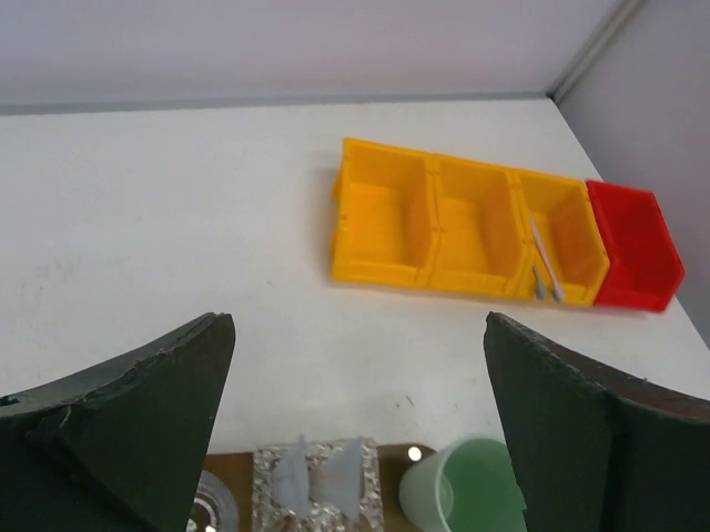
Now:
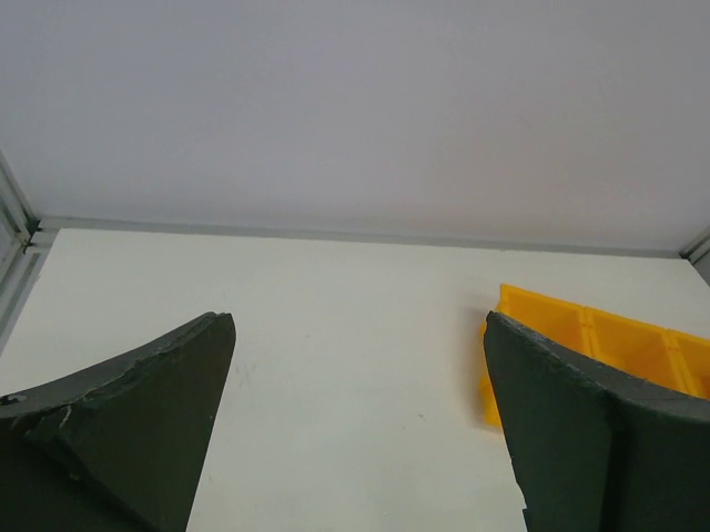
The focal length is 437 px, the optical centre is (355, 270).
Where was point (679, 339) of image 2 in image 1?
[522, 176]
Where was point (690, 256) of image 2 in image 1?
[555, 95]
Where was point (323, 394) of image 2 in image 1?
[160, 275]
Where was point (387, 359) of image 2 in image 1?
[231, 231]
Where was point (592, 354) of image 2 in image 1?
[435, 199]
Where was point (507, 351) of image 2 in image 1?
on the gripper
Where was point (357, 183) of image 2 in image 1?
[173, 34]
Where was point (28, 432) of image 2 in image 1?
on the gripper
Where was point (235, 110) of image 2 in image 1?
out of view
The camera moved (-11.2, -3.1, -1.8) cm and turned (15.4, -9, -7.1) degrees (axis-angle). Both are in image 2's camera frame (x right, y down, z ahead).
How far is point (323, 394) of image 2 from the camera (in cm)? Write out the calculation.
In image 1: (160, 275)
Lens distortion: small
Without the rotation = (160, 275) rotated by (-15.4, 9, 7.1) degrees = (227, 372)
Disparity in x = 227 − 323 = -96 px
Pixels from centre = 227 − 355 = -128 px
Depth = (focal length × move right − pixels from centre × move ahead) / disparity = (437 × (-11.2) − (-128) × (-1.8)) / (-96) = (-4894.4 − 230.4) / (-96) = -5124.8 / (-96) = 53.4 cm
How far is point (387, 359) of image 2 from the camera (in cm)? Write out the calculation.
In image 1: (231, 231)
Lens distortion: small
Without the rotation = (231, 231) rotated by (-15.4, 9, 7.1) degrees = (300, 338)
Disparity in x = 300 − 387 = -87 px
Pixels from centre = 300 − 355 = -55 px
Depth = (focal length × move right − pixels from centre × move ahead) / disparity = (437 × (-11.2) − (-55) × (-1.8)) / (-87) = (-4894.4 − 99) / (-87) = -4993.4 / (-87) = 57.4 cm
